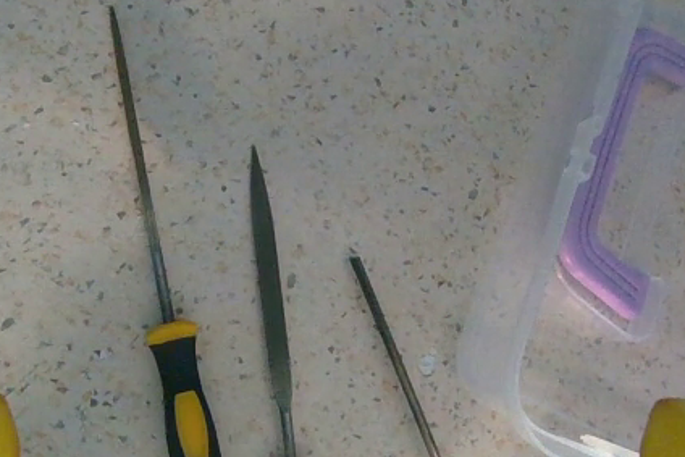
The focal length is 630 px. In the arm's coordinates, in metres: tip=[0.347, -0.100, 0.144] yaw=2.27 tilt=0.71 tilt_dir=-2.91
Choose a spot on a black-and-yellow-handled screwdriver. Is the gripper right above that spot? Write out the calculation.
Black-and-yellow-handled screwdriver: pixel (194, 451)
Where the gripper would land: (195, 358)
Offset right in the image ≈ 0.000 m
Offset up in the image ≈ -0.028 m
Image right, in the arm's axes = (cos(yaw), sin(yaw)) = (cos(2.27), sin(2.27)) = (-0.644, 0.765)
Image up, in the arm's axes = (-sin(yaw), cos(yaw)) = (-0.765, -0.644)
Move = offset right * image right + offset up * image up = 0.000 * (-0.644, 0.765) + (-0.028) * (-0.765, -0.644) = (0.021, 0.018) m
Target = tip + move = (0.347, -0.100) + (0.021, 0.018) = (0.368, -0.082) m
Length of the move = sqrt(0.021^2 + 0.018^2) = 0.028 m
Lined up (within 0.02 m)? 0.028 >= 0.02, so no
